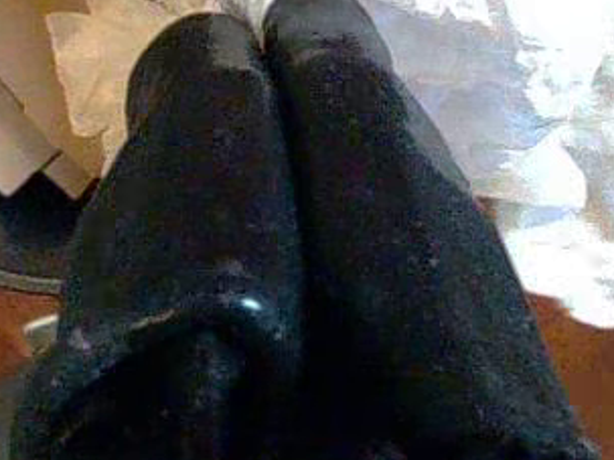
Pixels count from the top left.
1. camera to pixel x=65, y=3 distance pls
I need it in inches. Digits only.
19.5
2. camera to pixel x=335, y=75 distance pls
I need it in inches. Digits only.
2.6
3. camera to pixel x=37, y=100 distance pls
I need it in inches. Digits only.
19.3
